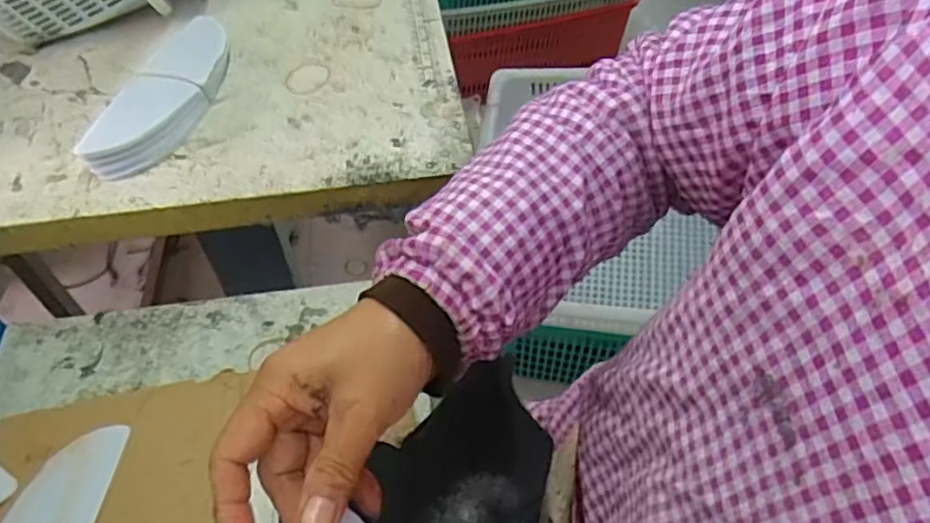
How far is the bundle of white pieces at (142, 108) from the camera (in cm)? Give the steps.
Edge pixels: (224, 28), (98, 177)
Actual size ≈ 19.0 cm
Size in the image = √((224 − 98)² + (177 − 28)²) = 195 px
Focal length ≈ 660 px
Depth = focal length × actual size ÷ size in the image = 660 × 19.0 ÷ 195 = 64.3 cm
